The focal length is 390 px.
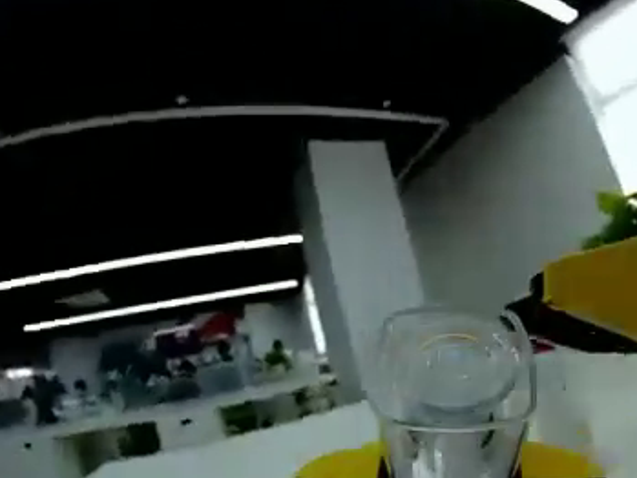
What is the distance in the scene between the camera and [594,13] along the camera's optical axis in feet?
6.132

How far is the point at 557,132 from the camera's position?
2353 millimetres

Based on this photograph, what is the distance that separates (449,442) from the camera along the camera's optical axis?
0.066m

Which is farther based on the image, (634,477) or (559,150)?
(559,150)

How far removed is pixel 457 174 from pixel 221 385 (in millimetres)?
2919

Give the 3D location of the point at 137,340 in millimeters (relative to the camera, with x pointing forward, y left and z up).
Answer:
(4640, 2489, -1229)

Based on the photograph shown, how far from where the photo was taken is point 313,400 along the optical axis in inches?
117.62

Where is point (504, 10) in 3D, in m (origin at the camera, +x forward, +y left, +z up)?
(2.157, -1.162, 1.664)

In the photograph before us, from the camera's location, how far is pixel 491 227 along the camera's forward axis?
10.160ft

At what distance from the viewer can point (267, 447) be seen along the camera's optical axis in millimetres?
681

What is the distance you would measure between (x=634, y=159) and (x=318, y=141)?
2.449m

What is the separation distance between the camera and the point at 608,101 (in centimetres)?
193.3

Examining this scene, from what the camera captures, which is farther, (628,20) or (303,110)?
(303,110)

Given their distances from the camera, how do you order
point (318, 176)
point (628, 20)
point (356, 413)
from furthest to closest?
1. point (318, 176)
2. point (628, 20)
3. point (356, 413)

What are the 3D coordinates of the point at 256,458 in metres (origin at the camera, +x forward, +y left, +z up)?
(0.611, 0.136, -0.380)

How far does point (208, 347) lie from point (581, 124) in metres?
4.734

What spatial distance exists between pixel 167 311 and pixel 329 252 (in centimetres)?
300.7

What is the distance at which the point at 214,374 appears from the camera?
10.688 feet

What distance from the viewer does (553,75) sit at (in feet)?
7.601

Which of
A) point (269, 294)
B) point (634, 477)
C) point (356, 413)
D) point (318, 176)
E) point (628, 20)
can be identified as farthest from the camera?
point (269, 294)

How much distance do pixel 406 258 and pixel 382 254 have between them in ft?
0.690

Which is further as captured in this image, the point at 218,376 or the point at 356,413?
the point at 218,376

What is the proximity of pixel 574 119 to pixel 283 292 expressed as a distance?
4126 millimetres
